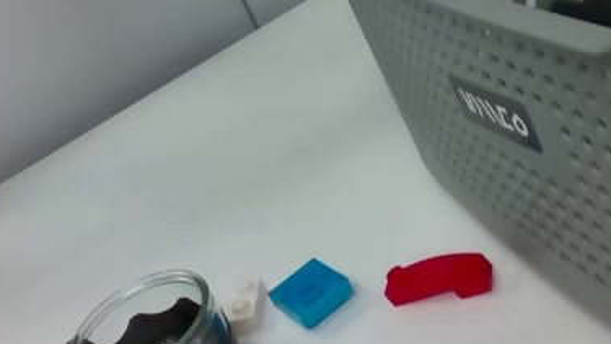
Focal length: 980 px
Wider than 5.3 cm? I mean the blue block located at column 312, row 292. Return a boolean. False
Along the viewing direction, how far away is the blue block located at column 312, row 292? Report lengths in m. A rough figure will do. 0.50 m.
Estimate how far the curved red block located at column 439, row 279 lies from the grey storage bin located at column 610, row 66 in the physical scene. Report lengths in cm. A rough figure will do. 20 cm.
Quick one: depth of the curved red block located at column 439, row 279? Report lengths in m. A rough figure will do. 0.46 m.
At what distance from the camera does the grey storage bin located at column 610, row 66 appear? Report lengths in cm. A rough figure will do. 28 cm.
